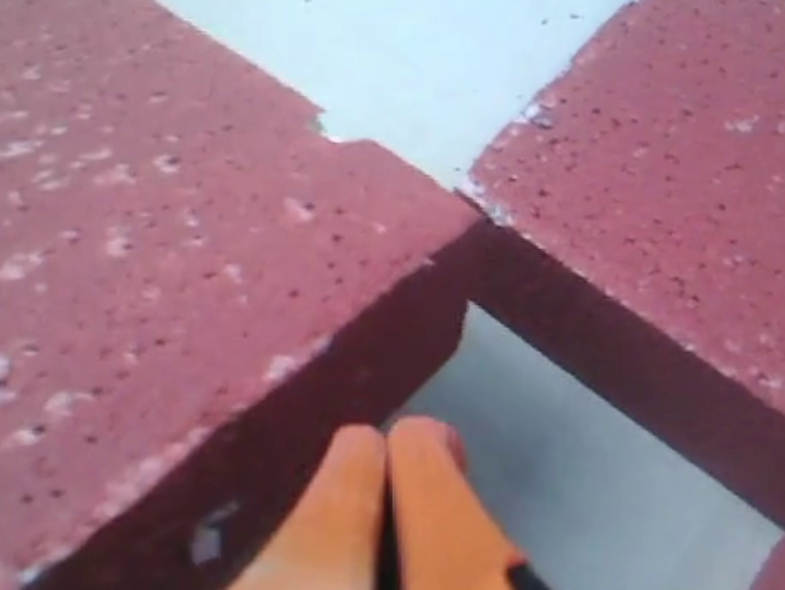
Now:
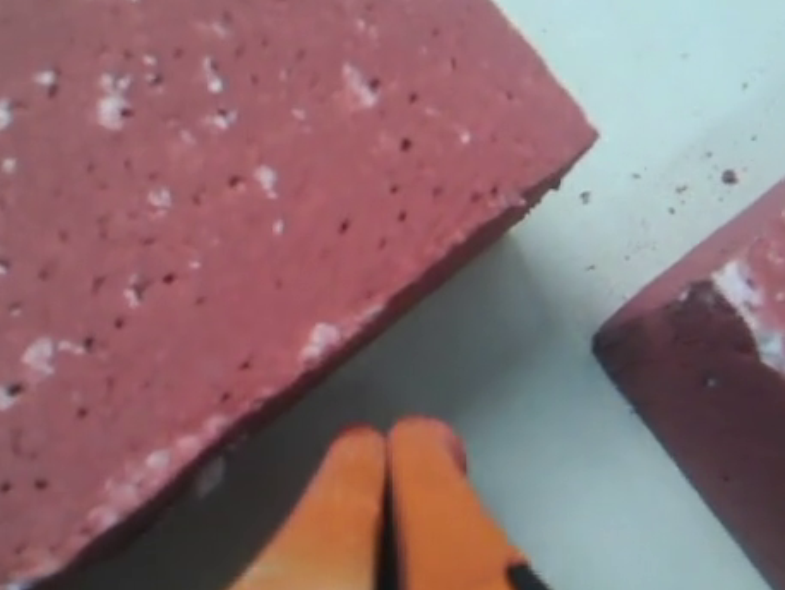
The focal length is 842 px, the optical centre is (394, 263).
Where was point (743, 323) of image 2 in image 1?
[476, 204]
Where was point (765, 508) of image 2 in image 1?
[562, 333]
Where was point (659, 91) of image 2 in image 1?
[458, 114]
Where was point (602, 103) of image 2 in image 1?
[422, 131]
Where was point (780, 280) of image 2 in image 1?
[493, 175]
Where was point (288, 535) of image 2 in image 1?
on the gripper
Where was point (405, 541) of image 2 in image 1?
on the gripper
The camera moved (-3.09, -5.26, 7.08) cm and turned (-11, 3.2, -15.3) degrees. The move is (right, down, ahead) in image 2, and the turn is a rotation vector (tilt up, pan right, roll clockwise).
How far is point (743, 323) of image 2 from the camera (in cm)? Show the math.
Same point in image 1: (476, 204)
Lens distortion: small
With the camera's turn undone = (476, 204) rotated by (11, -3.2, 15.3) degrees = (466, 58)
Disparity in x = 466 - 743 = -277 px
Pixels from centre = 466 - 394 = 72 px
Depth = (focal length * move right - pixels from centre * move ahead) / disparity = (842 * (-3.09) - 72 * 7.08) / (-277) = (-2601.78 - 509.76) / (-277) = -3111.54 / (-277) = 11.2 cm
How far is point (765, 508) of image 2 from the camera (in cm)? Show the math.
Same point in image 1: (562, 333)
Lens distortion: small
With the camera's turn undone = (562, 333) rotated by (11, -3.2, 15.3) degrees = (511, 208)
Disparity in y = 208 - 508 = -300 px
Pixels from centre = 208 - 263 = -55 px
Depth = (focal length * move down - pixels from centre * move ahead) / disparity = (842 * (-5.26) - (-55) * 7.08) / (-300) = (-4428.92 - (-389.4)) / (-300) = -4039.52 / (-300) = 13.5 cm
